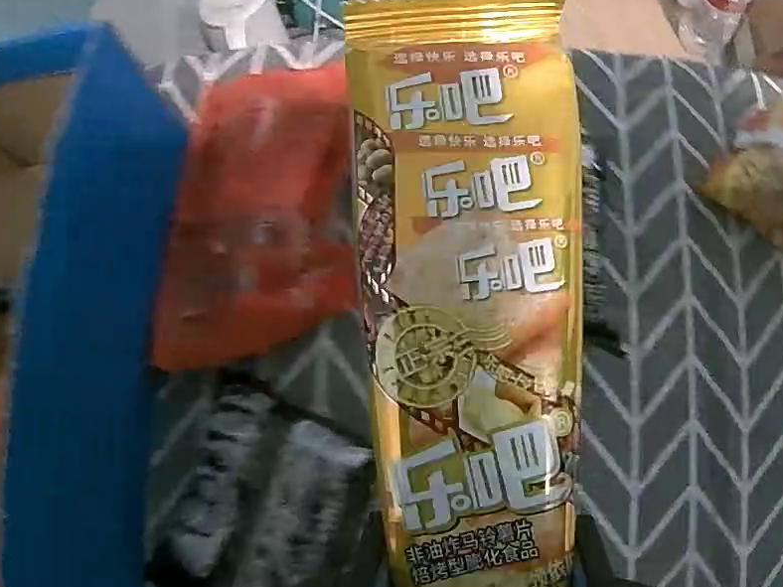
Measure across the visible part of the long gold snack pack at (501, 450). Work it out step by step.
True size: about 3.2 cm
Endpoints: (377, 456), (576, 448)
Size in pixels = sqrt((576 - 377)^2 + (456 - 448)^2) = 199 px
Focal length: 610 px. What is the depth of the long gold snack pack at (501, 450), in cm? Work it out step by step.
Depth = focal length * true size / size in pixels = 610 * 3.2 / 199 = 9.8 cm
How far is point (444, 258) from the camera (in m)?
0.092
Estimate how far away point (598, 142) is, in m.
0.279
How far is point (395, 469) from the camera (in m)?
0.094
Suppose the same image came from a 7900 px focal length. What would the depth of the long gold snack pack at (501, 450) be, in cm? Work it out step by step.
Depth = focal length * true size / size in pixels = 7900 * 3.2 / 199 = 127.0 cm
